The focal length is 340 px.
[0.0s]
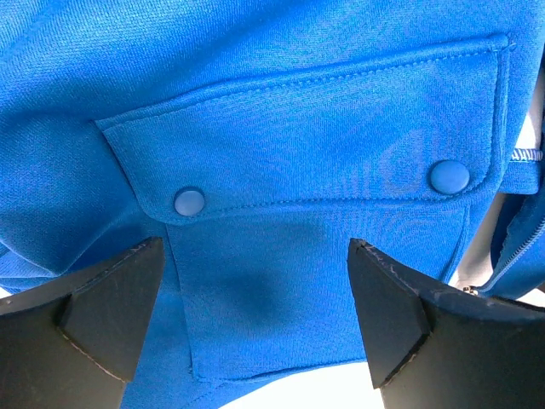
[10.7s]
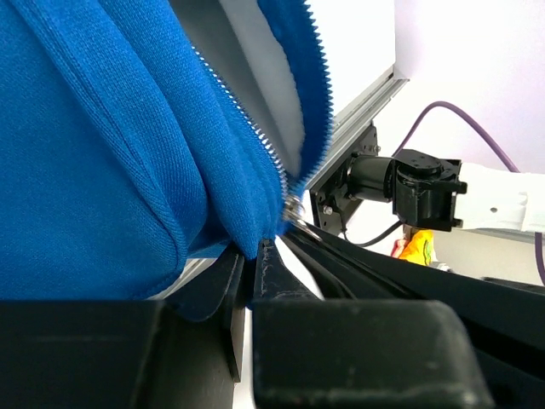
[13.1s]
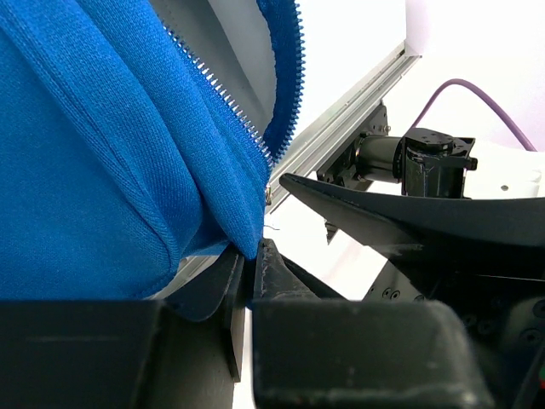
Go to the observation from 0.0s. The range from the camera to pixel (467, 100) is 0.141 meters.
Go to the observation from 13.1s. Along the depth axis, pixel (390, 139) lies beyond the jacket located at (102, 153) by 0.340 meters.
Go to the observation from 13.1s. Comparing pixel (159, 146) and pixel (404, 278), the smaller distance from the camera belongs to pixel (159, 146).
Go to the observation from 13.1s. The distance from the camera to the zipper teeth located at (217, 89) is 0.119 meters.
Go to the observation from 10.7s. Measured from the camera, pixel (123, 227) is 0.119 meters away.
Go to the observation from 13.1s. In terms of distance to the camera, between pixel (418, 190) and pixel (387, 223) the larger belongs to pixel (418, 190).
